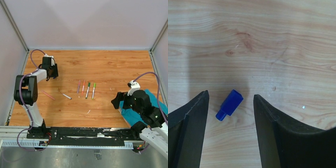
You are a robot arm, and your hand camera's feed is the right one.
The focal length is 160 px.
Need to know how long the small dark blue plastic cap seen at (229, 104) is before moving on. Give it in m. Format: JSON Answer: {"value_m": 0.035}
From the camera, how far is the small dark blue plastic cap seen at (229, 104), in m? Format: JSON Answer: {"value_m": 0.155}
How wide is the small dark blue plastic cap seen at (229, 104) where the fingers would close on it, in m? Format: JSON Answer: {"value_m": 0.014}
